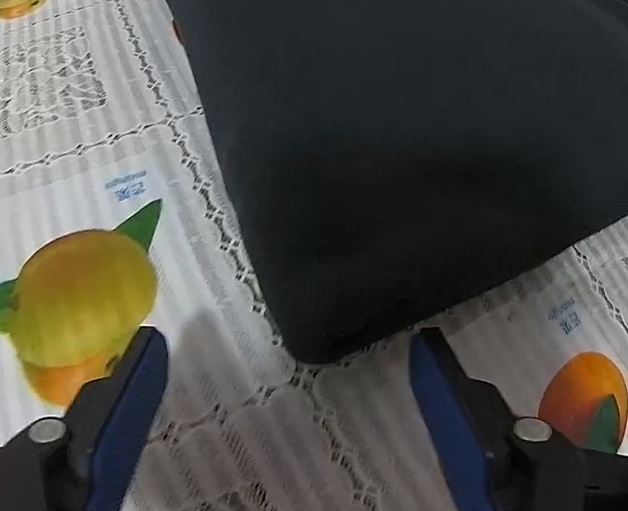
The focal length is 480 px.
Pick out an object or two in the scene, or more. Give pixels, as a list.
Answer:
- dark folded garment (421, 109)

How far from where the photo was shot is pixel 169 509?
116mm

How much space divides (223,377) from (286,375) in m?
0.019

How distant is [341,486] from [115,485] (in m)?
0.072

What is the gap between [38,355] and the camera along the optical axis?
0.132 m

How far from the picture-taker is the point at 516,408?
0.145 m

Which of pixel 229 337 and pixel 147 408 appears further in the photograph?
pixel 229 337

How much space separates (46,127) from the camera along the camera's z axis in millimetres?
184

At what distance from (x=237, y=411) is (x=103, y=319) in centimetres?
5.2

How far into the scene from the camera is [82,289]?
147mm

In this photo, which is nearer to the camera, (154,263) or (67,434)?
(67,434)

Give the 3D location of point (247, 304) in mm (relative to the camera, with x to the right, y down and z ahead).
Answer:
(-21, 16, 153)

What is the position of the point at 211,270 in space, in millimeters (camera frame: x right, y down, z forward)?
(-34, 5, 158)

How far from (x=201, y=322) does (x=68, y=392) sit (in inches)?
1.89

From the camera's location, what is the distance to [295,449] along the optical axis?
0.130 metres

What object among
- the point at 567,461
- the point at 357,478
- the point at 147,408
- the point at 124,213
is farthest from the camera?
the point at 124,213

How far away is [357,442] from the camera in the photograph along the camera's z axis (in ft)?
0.437

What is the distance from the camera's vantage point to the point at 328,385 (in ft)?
0.464
